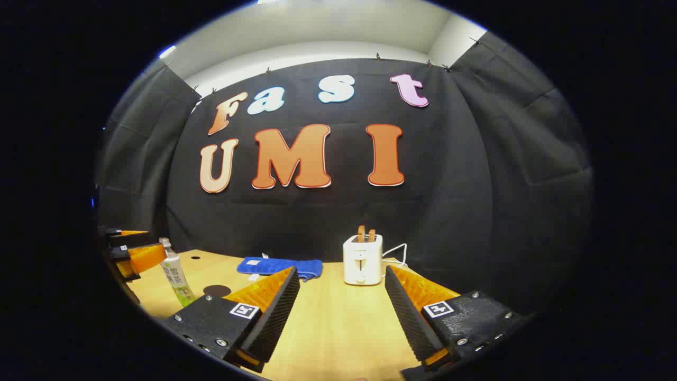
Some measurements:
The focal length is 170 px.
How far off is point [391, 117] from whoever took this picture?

Depth: 28.4 in.

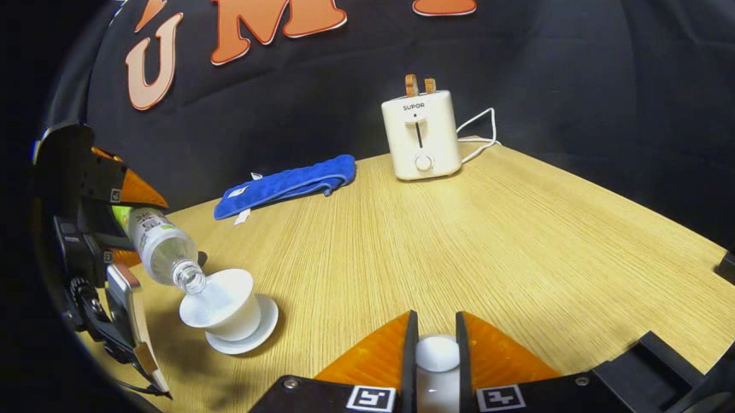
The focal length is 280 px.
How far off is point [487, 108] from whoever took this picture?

Depth: 26.4 in.

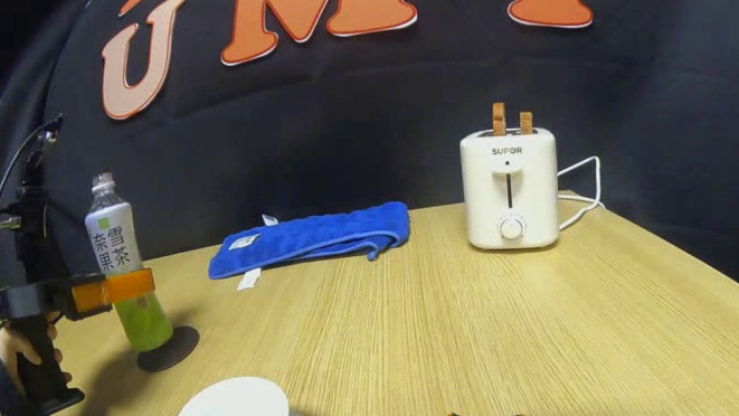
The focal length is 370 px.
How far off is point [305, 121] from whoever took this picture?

Depth: 26.5 in.

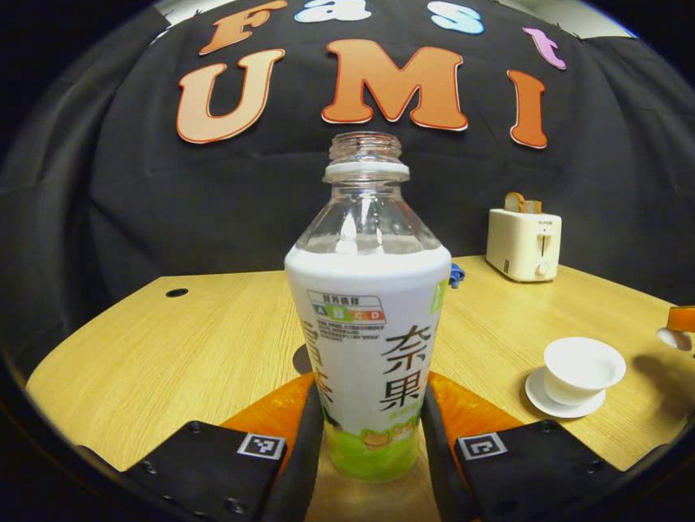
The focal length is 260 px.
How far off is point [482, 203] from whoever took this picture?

Depth: 22.6 in.

